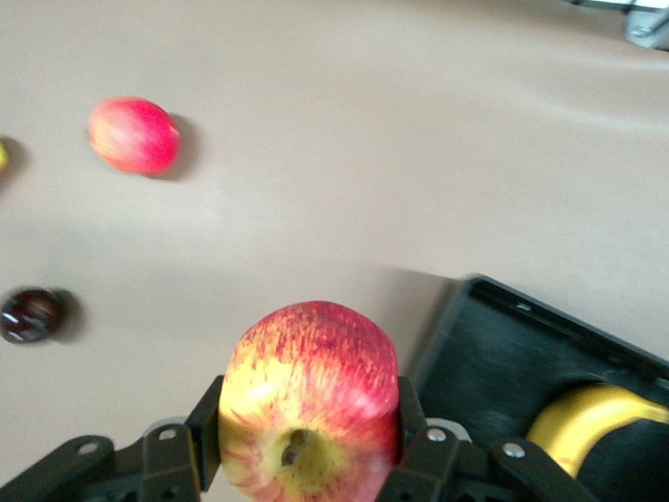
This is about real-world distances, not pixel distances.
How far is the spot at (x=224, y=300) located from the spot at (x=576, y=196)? 38.4 centimetres
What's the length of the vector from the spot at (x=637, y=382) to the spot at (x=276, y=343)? 43.7 centimetres
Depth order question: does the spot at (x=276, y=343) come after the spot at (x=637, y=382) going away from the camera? no
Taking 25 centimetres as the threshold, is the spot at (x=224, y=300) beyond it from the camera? yes
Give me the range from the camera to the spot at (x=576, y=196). 41.1 centimetres
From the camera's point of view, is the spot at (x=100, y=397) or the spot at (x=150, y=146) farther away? the spot at (x=100, y=397)
